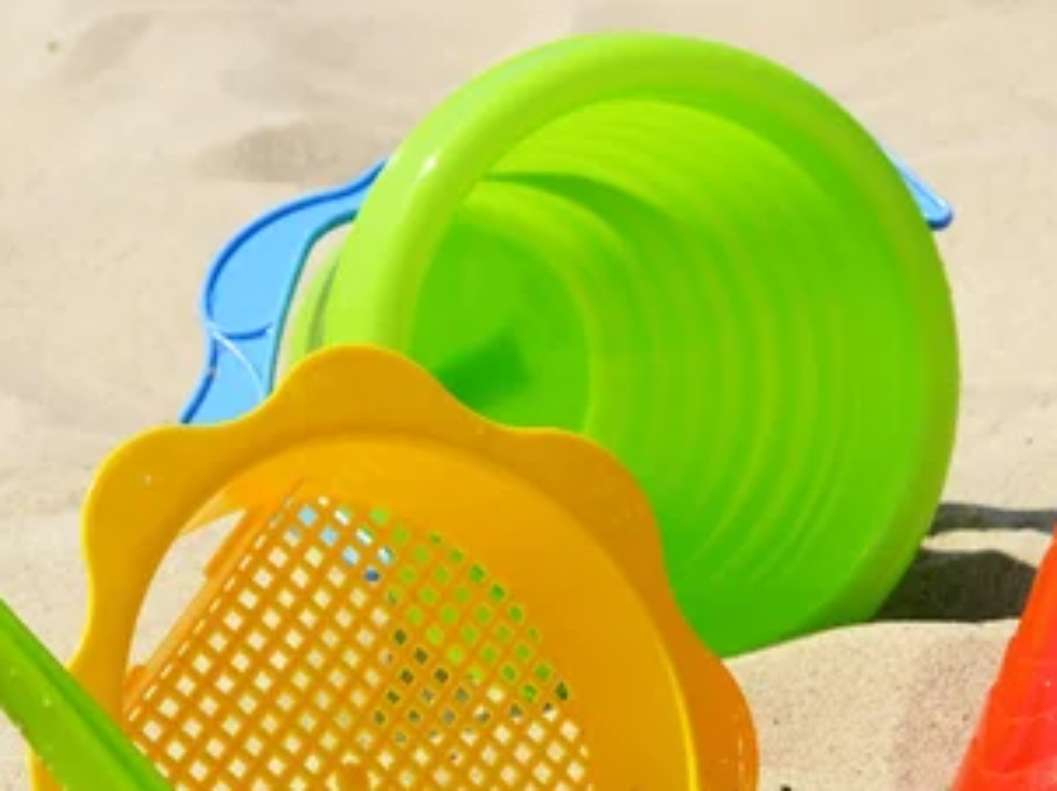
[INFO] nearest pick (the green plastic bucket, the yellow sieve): The yellow sieve
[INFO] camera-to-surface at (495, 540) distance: 923 mm
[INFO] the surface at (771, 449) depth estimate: 1082 mm
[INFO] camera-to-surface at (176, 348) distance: 1317 mm
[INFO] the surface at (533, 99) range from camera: 975 mm
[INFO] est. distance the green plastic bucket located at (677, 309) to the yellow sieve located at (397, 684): 217 mm
